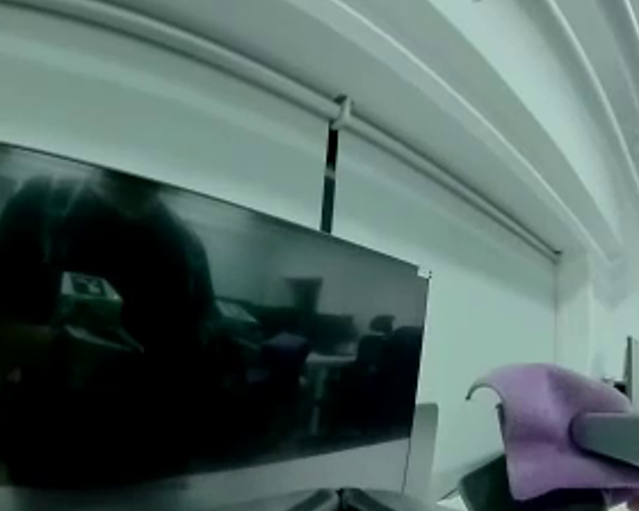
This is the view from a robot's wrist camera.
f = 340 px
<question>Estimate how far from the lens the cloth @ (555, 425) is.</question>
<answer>0.192 metres</answer>
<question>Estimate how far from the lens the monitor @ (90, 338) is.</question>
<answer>0.219 metres</answer>
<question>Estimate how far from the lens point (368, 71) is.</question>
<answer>0.896 metres</answer>
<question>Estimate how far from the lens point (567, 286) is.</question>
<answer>1.912 metres</answer>
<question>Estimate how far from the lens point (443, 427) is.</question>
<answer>1.085 metres</answer>
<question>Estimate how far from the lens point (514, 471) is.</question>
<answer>0.191 metres</answer>
